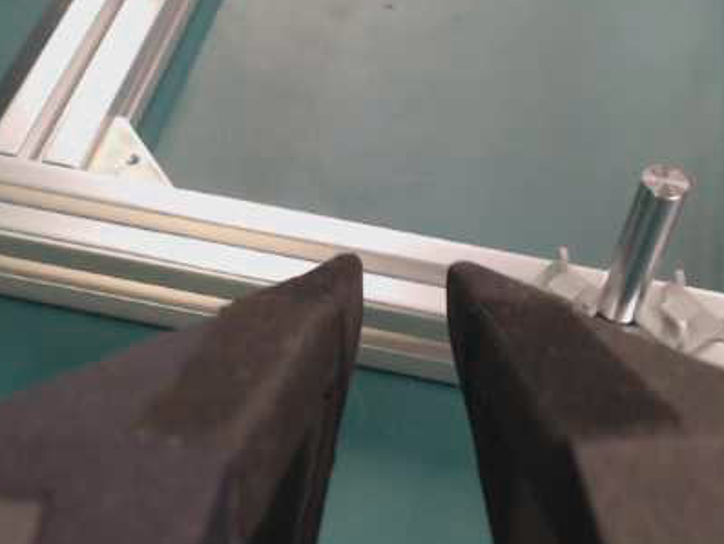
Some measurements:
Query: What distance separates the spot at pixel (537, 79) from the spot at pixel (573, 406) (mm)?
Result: About 361 millimeters.
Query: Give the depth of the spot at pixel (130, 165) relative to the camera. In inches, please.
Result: Somewhere near 14.1 inches.
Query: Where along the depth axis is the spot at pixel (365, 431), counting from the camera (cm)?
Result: Looks like 32.9 centimeters.
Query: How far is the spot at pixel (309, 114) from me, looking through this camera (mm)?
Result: Roughly 414 millimeters from the viewpoint.
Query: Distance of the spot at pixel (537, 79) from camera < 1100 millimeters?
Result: Yes
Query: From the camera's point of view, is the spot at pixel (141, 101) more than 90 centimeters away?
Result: No
